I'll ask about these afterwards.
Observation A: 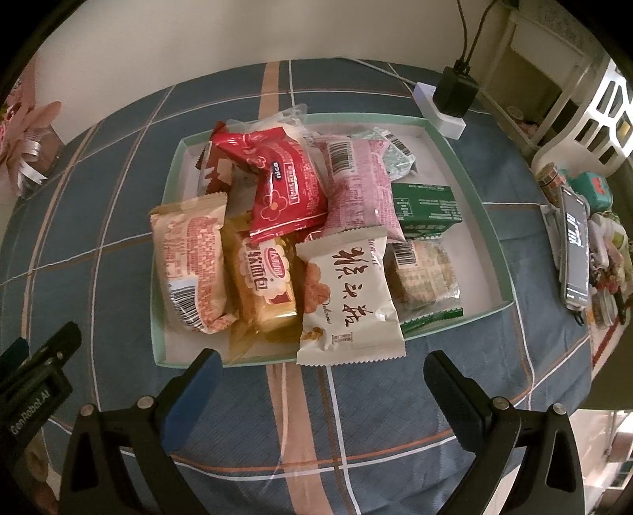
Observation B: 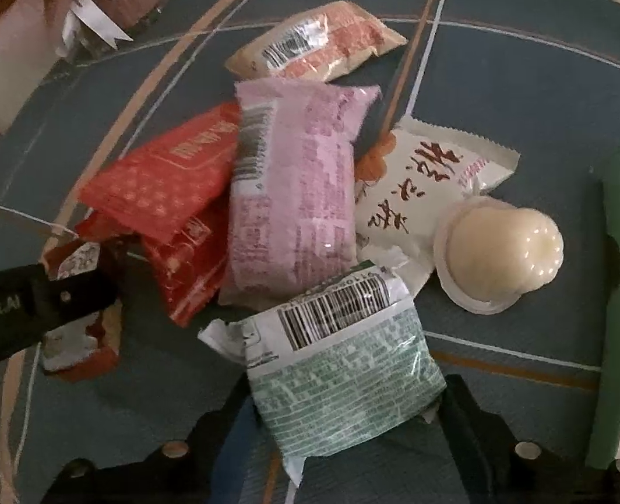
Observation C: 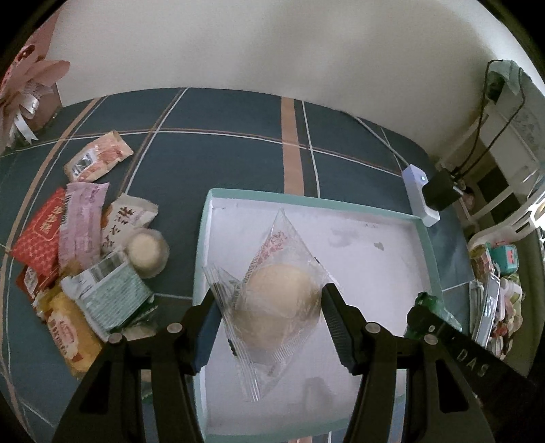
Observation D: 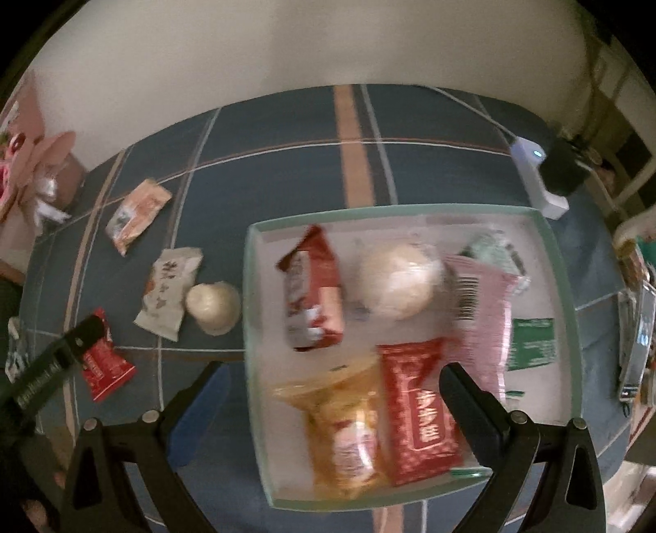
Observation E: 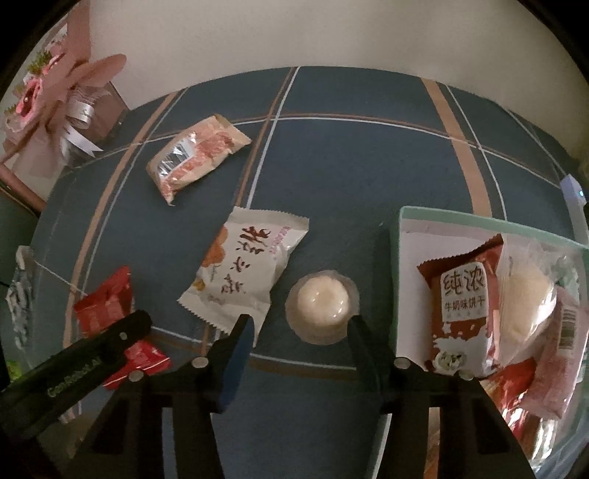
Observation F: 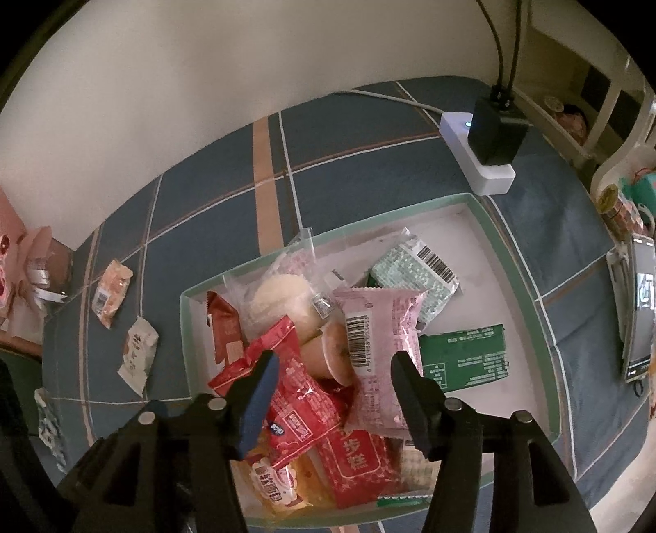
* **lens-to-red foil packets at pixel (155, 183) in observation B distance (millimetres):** 135
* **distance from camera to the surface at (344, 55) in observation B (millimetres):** 198
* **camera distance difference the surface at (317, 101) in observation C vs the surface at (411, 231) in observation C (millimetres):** 107
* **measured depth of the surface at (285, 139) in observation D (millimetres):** 268
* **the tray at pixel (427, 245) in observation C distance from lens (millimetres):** 238
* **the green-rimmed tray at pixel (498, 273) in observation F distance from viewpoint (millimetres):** 186
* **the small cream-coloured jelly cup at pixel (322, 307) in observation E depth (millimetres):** 110
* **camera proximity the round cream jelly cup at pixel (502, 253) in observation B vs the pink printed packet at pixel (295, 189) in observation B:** round cream jelly cup
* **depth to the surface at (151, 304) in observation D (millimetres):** 201
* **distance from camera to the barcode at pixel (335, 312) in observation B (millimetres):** 101
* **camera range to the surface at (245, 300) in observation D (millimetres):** 179
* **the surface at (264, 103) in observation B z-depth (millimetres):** 136
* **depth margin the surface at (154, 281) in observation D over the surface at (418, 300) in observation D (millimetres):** 40
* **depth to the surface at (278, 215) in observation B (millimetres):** 126
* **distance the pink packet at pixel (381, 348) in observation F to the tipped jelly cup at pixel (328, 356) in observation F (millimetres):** 35
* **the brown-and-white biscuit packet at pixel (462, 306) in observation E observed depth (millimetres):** 101
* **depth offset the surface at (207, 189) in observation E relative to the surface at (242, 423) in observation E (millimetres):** 66
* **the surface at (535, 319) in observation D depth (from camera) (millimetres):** 161
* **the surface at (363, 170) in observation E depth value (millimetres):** 174
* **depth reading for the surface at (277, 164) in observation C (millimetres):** 266
